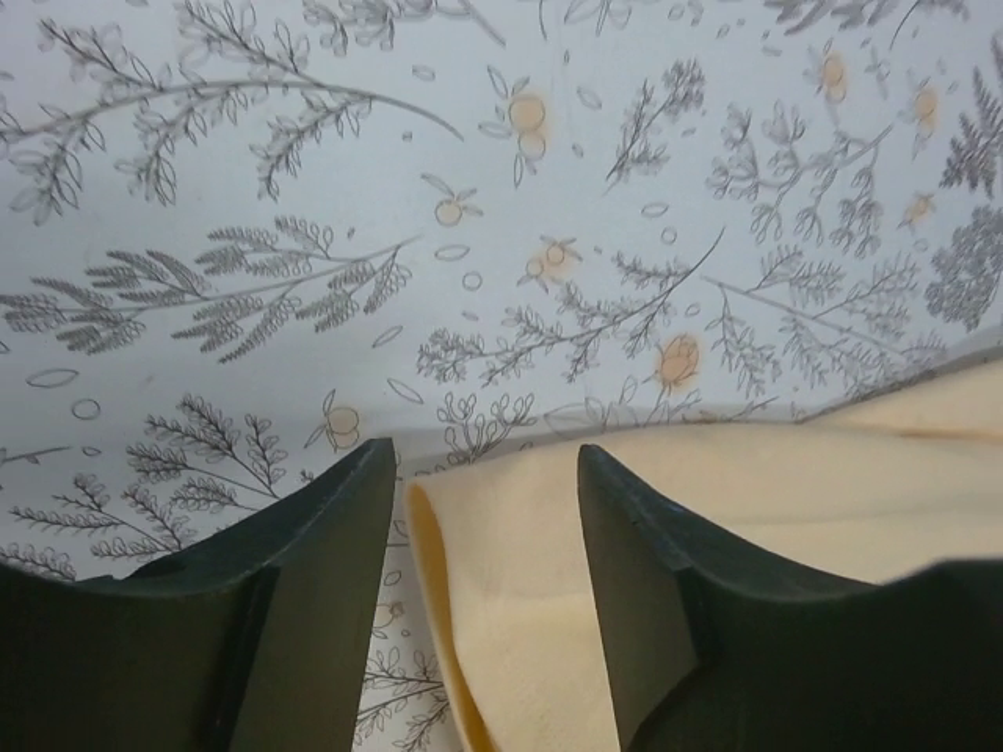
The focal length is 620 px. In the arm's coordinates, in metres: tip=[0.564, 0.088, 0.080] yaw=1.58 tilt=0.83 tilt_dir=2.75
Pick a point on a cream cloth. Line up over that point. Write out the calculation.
Cream cloth: at (875, 489)
Where the gripper would land: (417, 416)
Gap right in the picture ≈ 0.202 m
Gap up in the picture ≈ -0.044 m
Picture right, in the arm's axes = (cos(yaw), sin(yaw)) = (cos(1.58), sin(1.58)) = (-0.009, 1.000)
Picture up, in the arm's axes = (-sin(yaw), cos(yaw)) = (-1.000, -0.009)
Move = gap right * picture right + gap up * picture up = 0.202 * (-0.009, 1.000) + (-0.044) * (-1.000, -0.009) = (0.042, 0.202) m
Target = tip + move = (0.564, 0.088) + (0.042, 0.202) = (0.606, 0.290) m
Distance to move = sqrt(0.042^2 + 0.202^2) = 0.206 m
Lined up to begin with (within 0.02 m)? 0.206 >= 0.02, so no
